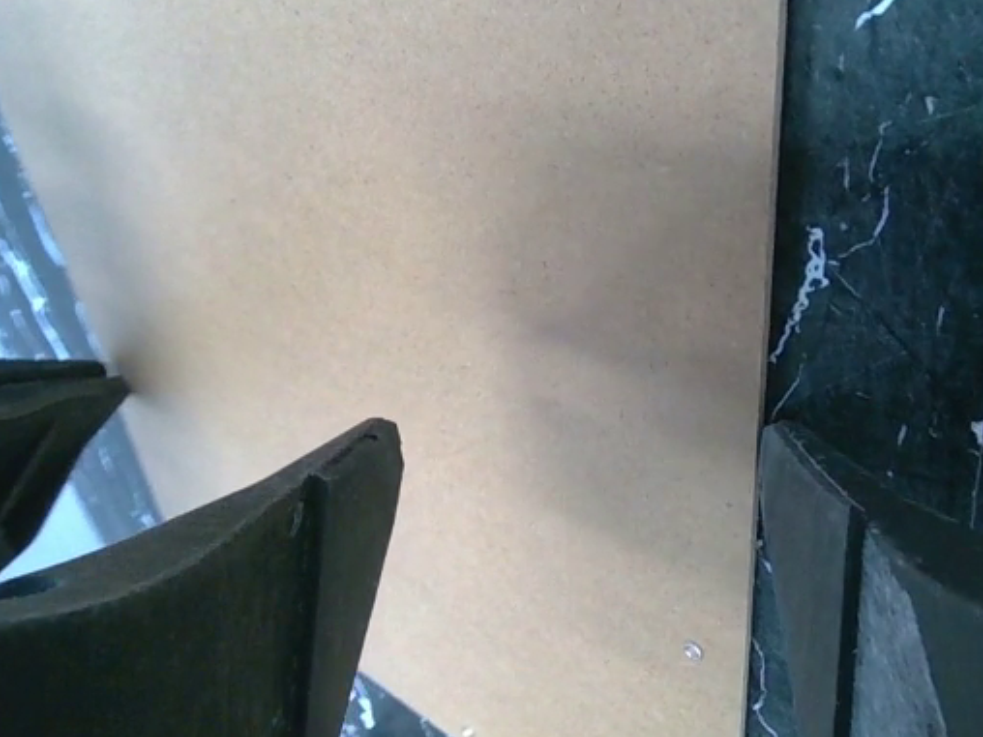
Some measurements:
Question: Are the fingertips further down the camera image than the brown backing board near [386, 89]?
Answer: Yes.

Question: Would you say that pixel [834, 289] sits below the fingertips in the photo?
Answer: No.

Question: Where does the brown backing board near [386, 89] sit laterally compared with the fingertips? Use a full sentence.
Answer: Measured left/right from the fingertips, the brown backing board near [386, 89] sits 3.8 cm left.

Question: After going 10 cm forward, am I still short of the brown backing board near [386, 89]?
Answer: no

